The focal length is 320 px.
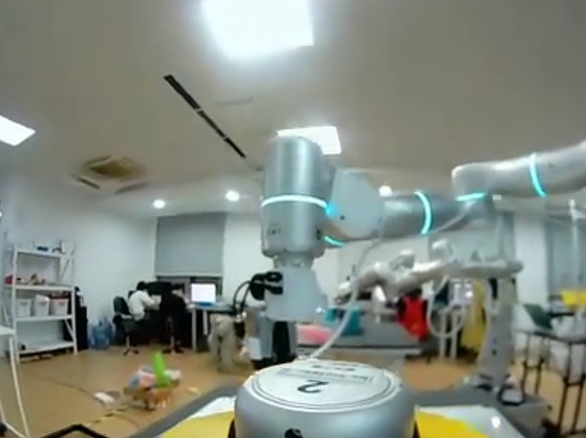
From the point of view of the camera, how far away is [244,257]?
17.420 feet

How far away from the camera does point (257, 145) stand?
3.606m

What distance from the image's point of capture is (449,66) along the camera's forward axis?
203.8 cm

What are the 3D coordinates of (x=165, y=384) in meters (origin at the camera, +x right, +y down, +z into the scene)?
(-1.115, 1.318, 2.295)

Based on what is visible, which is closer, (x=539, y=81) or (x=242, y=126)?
(x=539, y=81)

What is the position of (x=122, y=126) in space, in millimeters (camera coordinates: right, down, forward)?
(-1780, -1023, 2955)

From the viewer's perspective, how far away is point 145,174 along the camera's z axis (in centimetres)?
422.4

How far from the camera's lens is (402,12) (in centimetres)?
164.3

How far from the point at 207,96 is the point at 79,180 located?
293.3 centimetres

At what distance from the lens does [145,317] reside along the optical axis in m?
4.812

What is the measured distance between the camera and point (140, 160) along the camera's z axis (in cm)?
378.4

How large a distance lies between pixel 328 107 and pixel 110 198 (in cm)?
406.1

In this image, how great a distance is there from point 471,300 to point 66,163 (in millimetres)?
6303

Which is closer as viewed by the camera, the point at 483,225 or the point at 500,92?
the point at 483,225

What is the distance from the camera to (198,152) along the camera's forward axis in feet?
12.241

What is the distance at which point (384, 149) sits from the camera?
3.545m

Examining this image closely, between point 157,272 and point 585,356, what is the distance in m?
6.029

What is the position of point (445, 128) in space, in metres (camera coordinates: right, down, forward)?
(1.481, -0.968, 2.910)

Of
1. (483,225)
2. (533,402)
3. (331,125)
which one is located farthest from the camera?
(331,125)

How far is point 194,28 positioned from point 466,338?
4.627m

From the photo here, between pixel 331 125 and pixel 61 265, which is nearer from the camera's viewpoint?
pixel 331 125

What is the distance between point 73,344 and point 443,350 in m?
5.741

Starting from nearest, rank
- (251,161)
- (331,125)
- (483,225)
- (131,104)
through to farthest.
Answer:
1. (483,225)
2. (131,104)
3. (331,125)
4. (251,161)
